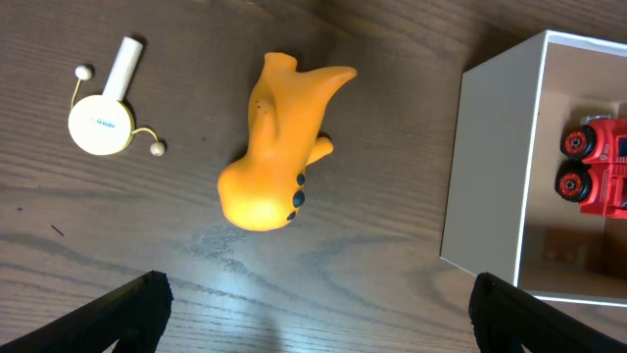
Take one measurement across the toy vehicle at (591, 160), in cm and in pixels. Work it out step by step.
Actual size ~ 8.8 cm
Edges: (591, 121), (591, 213)
Size in the image = 213 - 121 = 92 px
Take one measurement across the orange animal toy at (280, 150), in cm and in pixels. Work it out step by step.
Actual size ~ 12.9 cm
Edges: (251, 230), (310, 72)
Size in the image = sqrt((310 - 251)**2 + (230 - 72)**2) = 169 px
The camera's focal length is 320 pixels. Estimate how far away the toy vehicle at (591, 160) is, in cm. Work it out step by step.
Depth = focal length * actual size / size in the image = 320 * 8.8 / 92 = 30.6 cm
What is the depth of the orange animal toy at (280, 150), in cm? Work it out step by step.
Depth = focal length * actual size / size in the image = 320 * 12.9 / 169 = 24.4 cm
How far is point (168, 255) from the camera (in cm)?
28.6
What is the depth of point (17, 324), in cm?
27.1
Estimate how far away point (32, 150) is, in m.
0.269
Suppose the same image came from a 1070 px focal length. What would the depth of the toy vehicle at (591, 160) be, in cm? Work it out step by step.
Depth = focal length * actual size / size in the image = 1070 * 8.8 / 92 = 102.3 cm
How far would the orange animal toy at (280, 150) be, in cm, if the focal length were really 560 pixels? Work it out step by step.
Depth = focal length * actual size / size in the image = 560 * 12.9 / 169 = 42.7 cm
